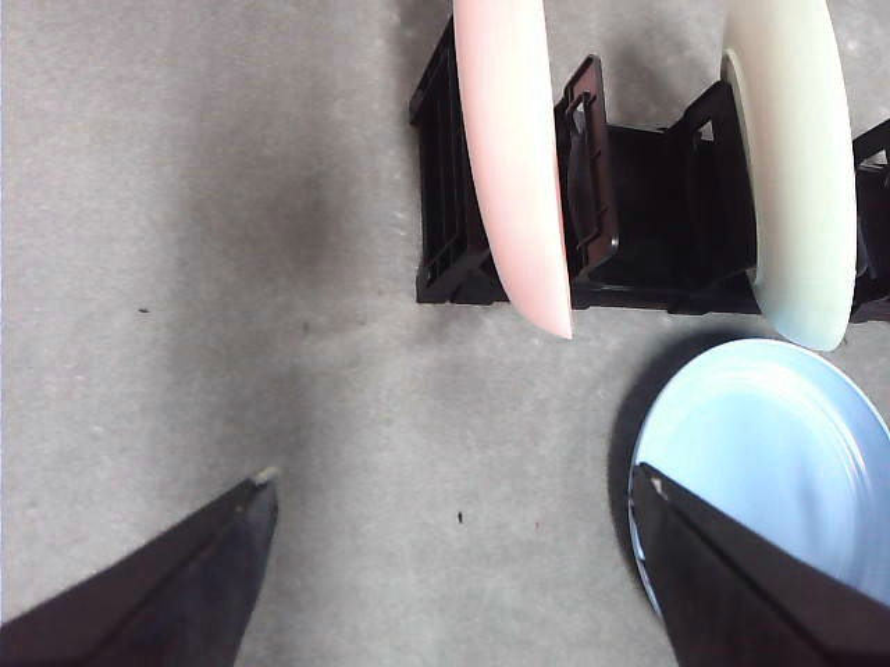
Projected onto the approach axis, the distance from the fingertips to the blue plate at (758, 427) comes to 23.5cm.
To center on the blue plate, the arm must translate right.
